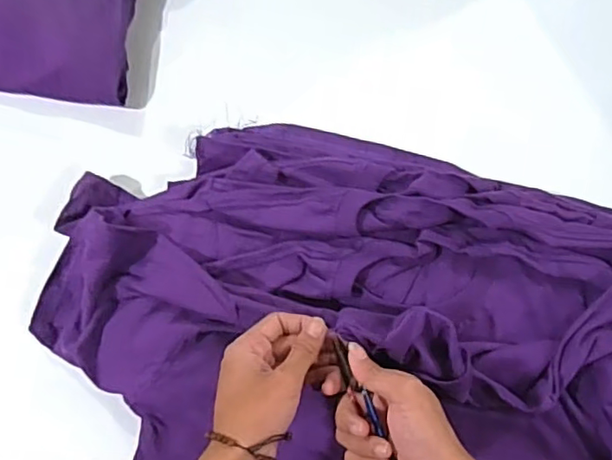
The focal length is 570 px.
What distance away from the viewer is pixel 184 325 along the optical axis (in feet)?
1.818

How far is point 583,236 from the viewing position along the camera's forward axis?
552mm

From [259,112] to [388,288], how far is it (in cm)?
23.6

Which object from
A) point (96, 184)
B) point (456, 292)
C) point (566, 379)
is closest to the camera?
point (566, 379)

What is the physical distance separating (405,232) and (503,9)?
0.291 m

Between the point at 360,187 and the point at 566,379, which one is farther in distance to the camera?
the point at 360,187

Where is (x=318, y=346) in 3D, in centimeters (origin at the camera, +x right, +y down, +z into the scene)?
(1.1, 9.6, 46.8)

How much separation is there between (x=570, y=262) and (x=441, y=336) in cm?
16.1

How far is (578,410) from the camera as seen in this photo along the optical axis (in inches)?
20.47

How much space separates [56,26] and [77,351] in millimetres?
331

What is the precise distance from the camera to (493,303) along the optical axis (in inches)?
21.89

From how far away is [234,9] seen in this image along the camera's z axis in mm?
681

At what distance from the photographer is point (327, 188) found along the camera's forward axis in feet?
1.929

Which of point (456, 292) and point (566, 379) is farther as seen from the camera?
point (456, 292)

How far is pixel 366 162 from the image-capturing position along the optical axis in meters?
0.601

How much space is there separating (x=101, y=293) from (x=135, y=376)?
86 millimetres

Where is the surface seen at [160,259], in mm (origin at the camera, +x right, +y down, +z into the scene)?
(-137, 32, 588)

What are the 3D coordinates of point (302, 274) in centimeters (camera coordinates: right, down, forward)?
(-0.1, 4.6, 58.0)

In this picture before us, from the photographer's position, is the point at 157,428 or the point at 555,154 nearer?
the point at 157,428

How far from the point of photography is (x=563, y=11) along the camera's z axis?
65.9cm

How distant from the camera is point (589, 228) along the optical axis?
56.0cm

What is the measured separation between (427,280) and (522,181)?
6.30 inches

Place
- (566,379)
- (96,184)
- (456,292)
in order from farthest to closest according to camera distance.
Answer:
(96,184) > (456,292) > (566,379)
